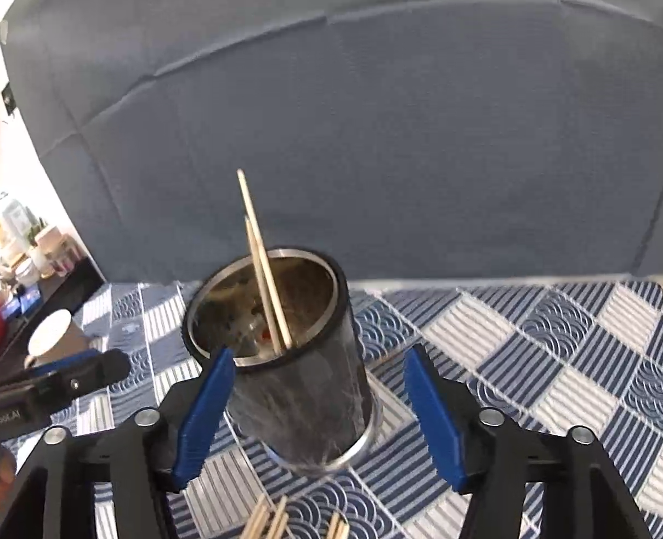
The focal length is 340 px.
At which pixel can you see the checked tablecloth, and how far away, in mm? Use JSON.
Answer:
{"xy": [562, 368], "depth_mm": 270}

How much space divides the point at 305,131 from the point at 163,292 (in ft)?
1.232

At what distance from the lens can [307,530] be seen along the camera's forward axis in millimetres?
212

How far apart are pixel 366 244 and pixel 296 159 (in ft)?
0.415

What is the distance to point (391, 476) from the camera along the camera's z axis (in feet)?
0.788

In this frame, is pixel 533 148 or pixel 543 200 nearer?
pixel 533 148

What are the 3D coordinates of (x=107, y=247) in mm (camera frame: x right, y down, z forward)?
(-420, -42, 531)

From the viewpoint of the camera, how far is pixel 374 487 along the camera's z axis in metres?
0.235

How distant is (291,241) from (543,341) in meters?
0.317

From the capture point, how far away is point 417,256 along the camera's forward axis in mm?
386

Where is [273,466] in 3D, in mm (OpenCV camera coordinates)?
(-51, 180, 266)

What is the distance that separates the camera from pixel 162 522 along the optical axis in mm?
45

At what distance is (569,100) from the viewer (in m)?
0.224

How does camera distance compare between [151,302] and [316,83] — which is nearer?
[316,83]

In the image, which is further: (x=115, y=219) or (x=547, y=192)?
(x=115, y=219)

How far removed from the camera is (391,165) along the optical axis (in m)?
0.320

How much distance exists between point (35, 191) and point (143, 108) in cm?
43.2

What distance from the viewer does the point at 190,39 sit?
0.885 feet
